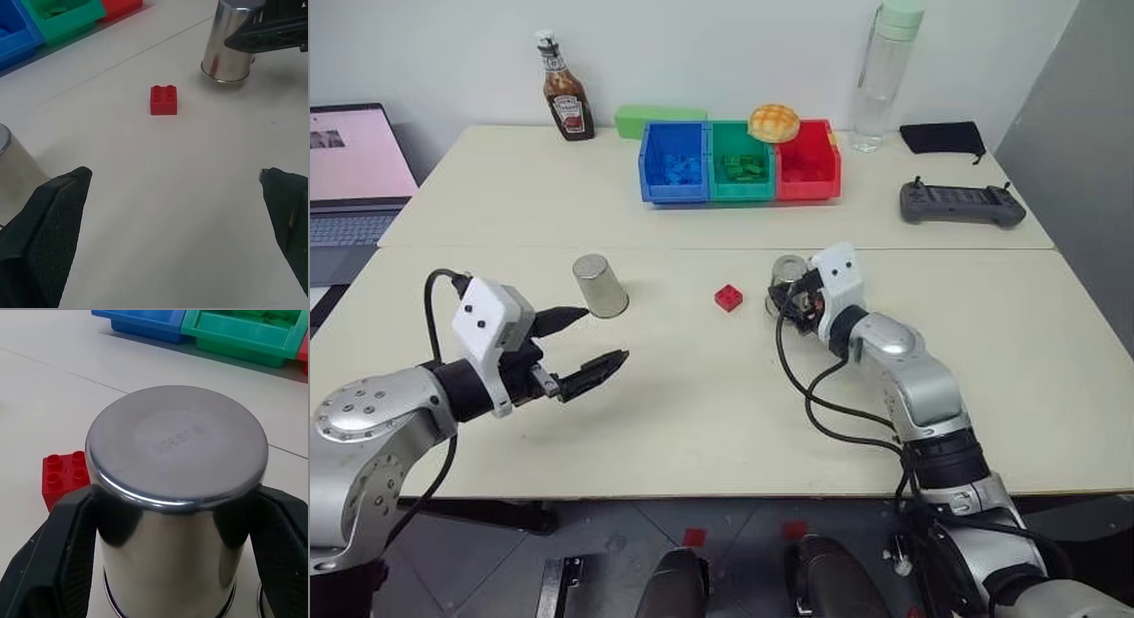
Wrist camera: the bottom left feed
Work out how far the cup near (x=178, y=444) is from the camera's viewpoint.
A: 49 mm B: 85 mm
B
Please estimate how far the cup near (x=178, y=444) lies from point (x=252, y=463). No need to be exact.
20 mm
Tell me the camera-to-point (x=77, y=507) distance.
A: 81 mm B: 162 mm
A
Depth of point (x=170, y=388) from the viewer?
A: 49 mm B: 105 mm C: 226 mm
B
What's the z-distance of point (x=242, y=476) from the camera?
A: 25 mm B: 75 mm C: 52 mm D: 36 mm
B
